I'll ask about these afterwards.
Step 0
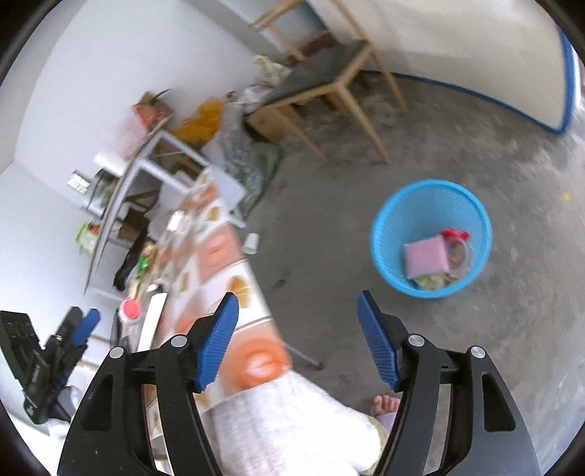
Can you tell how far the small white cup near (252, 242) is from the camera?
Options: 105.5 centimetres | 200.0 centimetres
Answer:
105.5 centimetres
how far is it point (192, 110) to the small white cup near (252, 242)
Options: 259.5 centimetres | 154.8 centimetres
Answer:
154.8 centimetres
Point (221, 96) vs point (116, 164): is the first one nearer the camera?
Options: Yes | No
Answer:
No
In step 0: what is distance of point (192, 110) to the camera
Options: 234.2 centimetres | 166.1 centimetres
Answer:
166.1 centimetres
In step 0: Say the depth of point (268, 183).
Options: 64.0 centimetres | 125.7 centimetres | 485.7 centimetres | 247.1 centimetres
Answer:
125.7 centimetres
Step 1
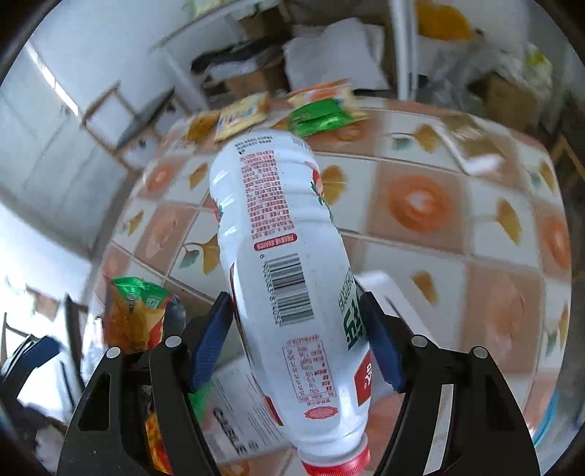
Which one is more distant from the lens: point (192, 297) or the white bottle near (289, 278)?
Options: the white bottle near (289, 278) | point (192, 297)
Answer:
point (192, 297)
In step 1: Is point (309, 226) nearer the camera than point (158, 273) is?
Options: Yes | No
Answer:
Yes
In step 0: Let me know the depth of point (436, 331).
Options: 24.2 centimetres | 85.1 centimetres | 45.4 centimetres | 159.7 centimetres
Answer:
45.4 centimetres
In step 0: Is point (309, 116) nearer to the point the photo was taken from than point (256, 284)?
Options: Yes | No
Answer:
No
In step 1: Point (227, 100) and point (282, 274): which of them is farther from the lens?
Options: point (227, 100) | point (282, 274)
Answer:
point (227, 100)
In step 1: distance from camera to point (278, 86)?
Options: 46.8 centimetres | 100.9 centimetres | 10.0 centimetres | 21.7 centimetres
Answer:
100.9 centimetres
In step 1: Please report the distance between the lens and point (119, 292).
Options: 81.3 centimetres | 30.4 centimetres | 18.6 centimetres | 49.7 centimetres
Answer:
18.6 centimetres
